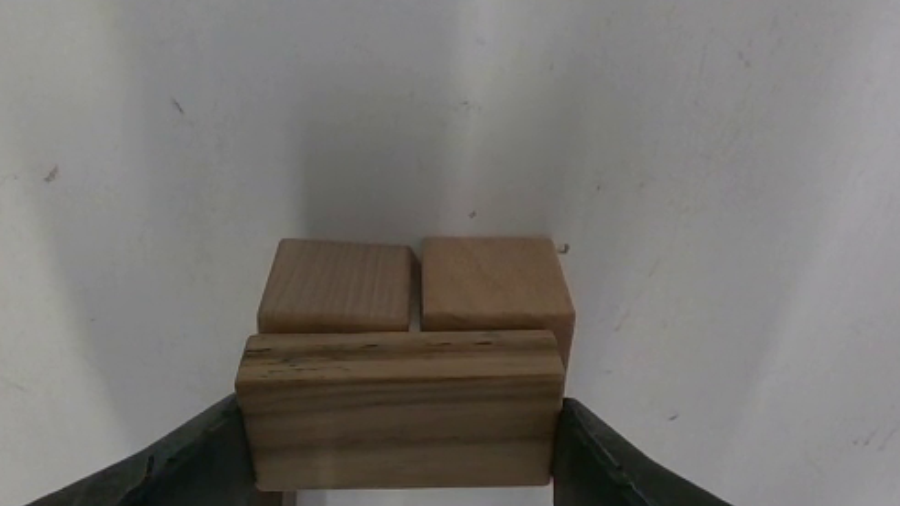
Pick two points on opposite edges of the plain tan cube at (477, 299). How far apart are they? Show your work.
Actual size: about 3.0 cm
Edge pixels: (422, 299), (570, 299)
Size in pixels = 570 - 422 = 148 px
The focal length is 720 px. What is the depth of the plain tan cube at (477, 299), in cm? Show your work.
Distance = focal length * actual size / size in pixels = 720 * 3.0 / 148 = 14.6 cm
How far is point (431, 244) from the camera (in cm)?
15.8
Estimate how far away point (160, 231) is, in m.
0.160
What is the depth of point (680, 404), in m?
0.193
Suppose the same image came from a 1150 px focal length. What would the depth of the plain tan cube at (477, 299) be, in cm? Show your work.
Distance = focal length * actual size / size in pixels = 1150 * 3.0 / 148 = 23.3 cm
